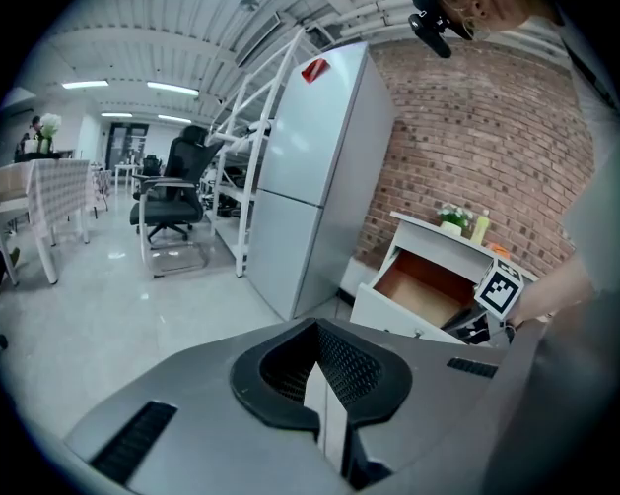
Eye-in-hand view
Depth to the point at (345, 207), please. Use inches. 28.8 in.
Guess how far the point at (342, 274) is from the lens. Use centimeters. 110.8 cm.
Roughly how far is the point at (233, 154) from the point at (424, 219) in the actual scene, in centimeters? 143.0 cm.
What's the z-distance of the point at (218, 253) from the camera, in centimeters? 131.2 cm.
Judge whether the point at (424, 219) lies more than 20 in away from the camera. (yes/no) Yes.
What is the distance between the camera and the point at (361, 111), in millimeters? 503 mm.
